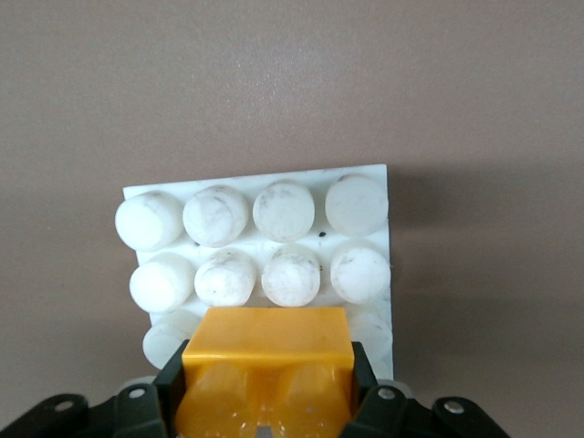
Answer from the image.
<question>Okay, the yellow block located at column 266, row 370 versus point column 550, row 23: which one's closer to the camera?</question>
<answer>The yellow block located at column 266, row 370</answer>
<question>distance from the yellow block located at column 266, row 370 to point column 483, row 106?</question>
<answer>145 millimeters</answer>
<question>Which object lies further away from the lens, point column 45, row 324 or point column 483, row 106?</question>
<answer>Point column 45, row 324</answer>
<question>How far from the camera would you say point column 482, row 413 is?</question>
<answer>101 millimeters</answer>
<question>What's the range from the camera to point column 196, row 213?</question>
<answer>157 millimeters</answer>
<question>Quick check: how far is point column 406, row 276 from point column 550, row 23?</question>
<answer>127 millimeters</answer>
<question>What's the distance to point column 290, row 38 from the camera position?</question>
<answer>156 millimeters</answer>
